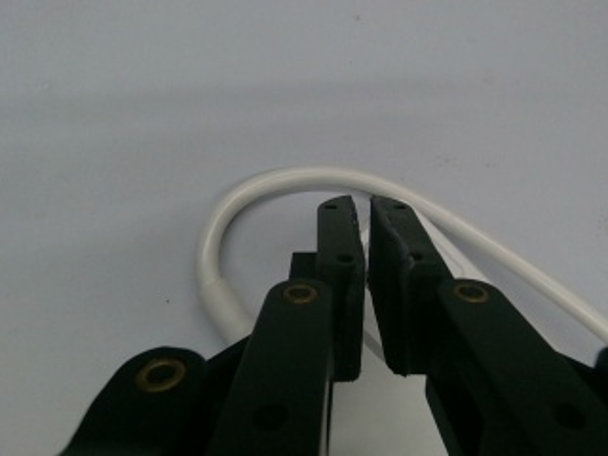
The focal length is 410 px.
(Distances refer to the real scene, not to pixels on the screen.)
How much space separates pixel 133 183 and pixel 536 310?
153mm

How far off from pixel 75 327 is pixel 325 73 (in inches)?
5.05

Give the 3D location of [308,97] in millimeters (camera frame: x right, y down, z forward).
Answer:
(2, -52, 164)

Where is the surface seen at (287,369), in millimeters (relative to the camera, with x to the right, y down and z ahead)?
(-2, 20, 58)

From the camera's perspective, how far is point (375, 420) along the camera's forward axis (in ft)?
0.40

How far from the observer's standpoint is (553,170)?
0.558 feet

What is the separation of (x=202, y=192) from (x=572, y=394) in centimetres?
12.4

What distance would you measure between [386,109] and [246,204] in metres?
0.07

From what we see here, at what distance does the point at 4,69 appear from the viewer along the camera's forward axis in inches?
5.92

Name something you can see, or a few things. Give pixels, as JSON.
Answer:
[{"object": "cord", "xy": [217, 249]}]

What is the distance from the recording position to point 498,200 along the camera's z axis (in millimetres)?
162

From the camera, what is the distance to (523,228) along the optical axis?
16.0cm

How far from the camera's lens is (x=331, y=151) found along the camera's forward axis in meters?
0.16

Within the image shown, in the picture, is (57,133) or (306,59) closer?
(57,133)

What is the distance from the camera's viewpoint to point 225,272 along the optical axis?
0.14m

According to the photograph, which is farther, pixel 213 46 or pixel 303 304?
pixel 213 46

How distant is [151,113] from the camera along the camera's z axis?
0.15 m

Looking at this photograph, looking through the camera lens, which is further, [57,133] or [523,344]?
[57,133]
